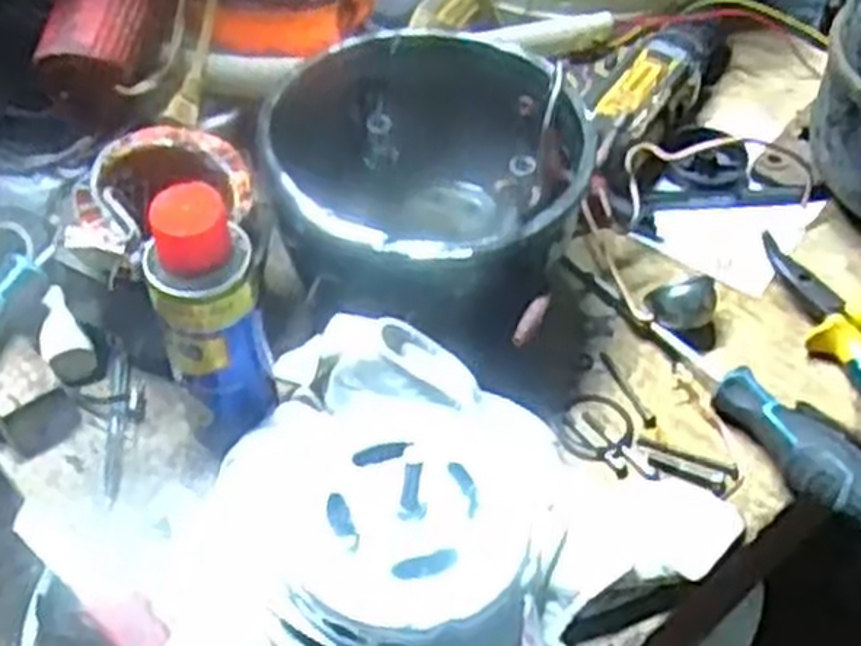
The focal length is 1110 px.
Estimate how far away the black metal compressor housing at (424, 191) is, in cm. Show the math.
Edge pixels: (257, 169), (594, 169)
Real span ≈ 19.6 cm
Apparent span = 594 − 257 = 337 px
Depth = focal length × real span ÷ apparent span = 1110 × 19.6 ÷ 337 = 64.6 cm
